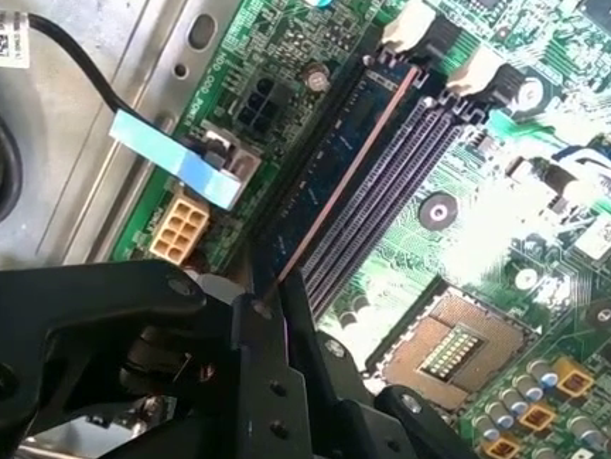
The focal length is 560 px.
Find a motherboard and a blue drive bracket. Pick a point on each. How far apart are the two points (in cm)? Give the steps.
Motherboard: pixel (453, 135), depth ~ 15.3 cm
Blue drive bracket: pixel (137, 135), depth ~ 14.0 cm
Gap across the image ~ 8.4 cm
Depth gap = 15.3 - 14.0 = 1.3 cm
Straight-line distance = sqrt(gap across the image**2 + depth gap**2) = sqrt(8.4**2 + 1.3**2) = 8.5 cm
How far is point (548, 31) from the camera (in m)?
0.15
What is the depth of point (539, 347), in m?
0.20
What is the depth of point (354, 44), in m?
0.14
